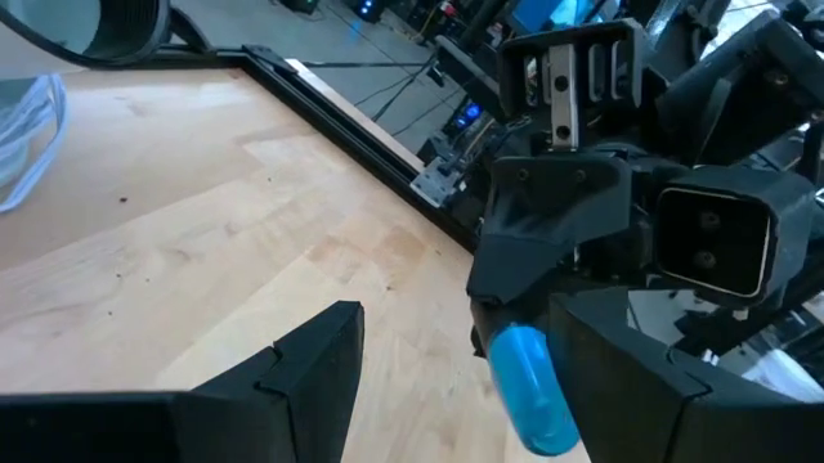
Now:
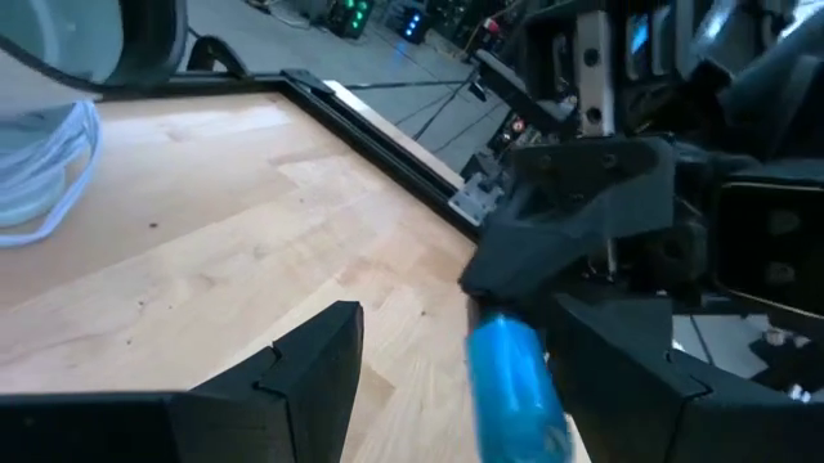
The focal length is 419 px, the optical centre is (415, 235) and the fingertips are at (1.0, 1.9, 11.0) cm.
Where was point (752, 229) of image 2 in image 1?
[686, 224]
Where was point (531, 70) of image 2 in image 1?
[504, 86]
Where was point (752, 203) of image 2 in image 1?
[685, 205]
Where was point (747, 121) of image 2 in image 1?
[677, 125]
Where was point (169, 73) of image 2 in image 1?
[154, 51]
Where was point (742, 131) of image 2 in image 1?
[673, 134]
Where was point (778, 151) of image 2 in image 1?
[703, 153]
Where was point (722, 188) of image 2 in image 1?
[663, 192]
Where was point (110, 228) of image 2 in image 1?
[79, 201]
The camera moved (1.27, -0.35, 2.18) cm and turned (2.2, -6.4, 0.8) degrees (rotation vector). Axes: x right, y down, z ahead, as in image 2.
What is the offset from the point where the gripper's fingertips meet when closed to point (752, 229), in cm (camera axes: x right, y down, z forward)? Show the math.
Same point in image 1: (686, 224)
Lens distortion: too large to triangulate
Depth by eye ≈ 14.3 cm
Right of the camera ≈ 11.7 cm
Down from the camera ≈ -0.2 cm
From the fingertips = (right, down, depth) - fingertips = (11.7, -0.2, 14.3) - (1.0, 1.9, 11.0) = (10.7, -2.1, 3.3) cm
Would the fingertips close on that exact spot? no
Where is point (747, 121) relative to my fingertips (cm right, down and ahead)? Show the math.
Same point in image 1: (677, 125)
Lens distortion: small
Without the rotation = (677, 125) rotated by (-2.2, 6.4, -0.8) degrees = (743, 130)
Shift in y = 130 - 121 = 9 px, too small to triangulate
Depth by eye ≈ 18.2 cm
Right of the camera ≈ 14.6 cm
Down from the camera ≈ -5.0 cm
From the fingertips = (right, down, depth) - fingertips = (14.6, -5.0, 18.2) - (1.0, 1.9, 11.0) = (13.6, -6.9, 7.2) cm
Would the fingertips close on that exact spot? no
